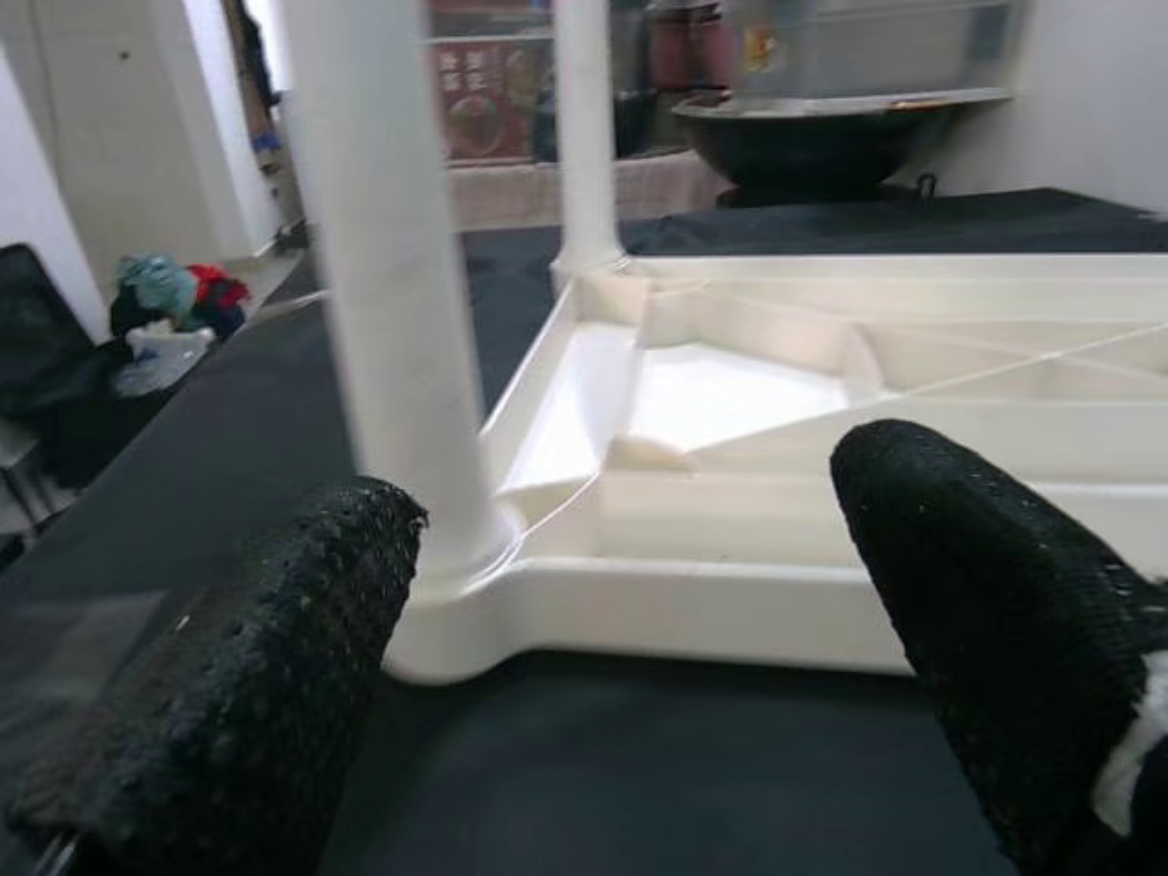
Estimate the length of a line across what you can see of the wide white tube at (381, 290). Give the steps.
Physical size ≈ 3.3 cm
Edge pixels: (330, 299), (462, 277)
Size in pixels = sqrt((462 - 330)^2 + (299 - 277)^2) = 134 px
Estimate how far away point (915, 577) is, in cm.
8.4
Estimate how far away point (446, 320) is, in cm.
19.1
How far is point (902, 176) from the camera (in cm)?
97.8
